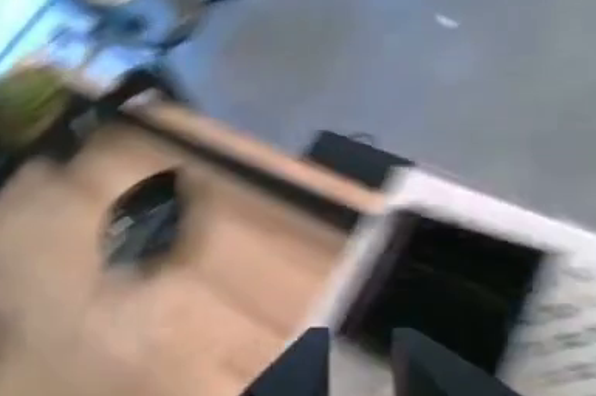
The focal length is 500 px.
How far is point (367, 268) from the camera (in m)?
0.21
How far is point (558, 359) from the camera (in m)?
0.17
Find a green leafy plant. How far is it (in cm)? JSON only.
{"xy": [5, 110], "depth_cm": 51.2}
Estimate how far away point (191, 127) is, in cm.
50.1
